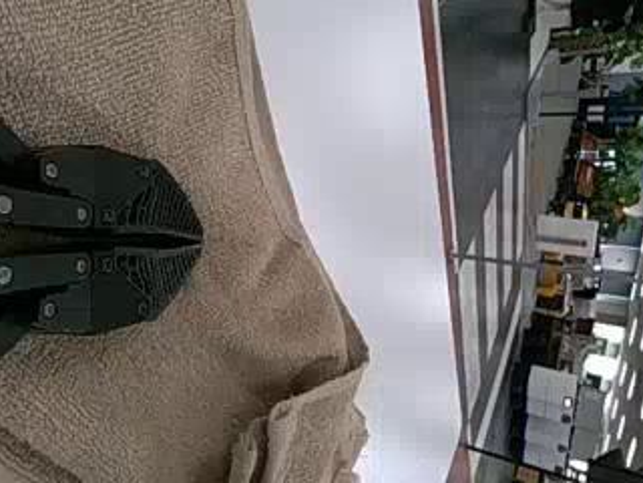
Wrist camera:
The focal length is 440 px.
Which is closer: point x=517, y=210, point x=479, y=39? Of point x=517, y=210 and point x=479, y=39, nearest the camera position is point x=479, y=39.
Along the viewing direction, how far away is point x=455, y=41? Point x=455, y=41 appears at a camera distance of 2.67 metres.
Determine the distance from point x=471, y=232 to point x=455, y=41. distance from point x=471, y=232 to point x=455, y=41 is roughly 1.47 metres
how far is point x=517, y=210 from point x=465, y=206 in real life The Euclidean distance from point x=465, y=206 to point x=517, y=210 measures 2.11 metres.
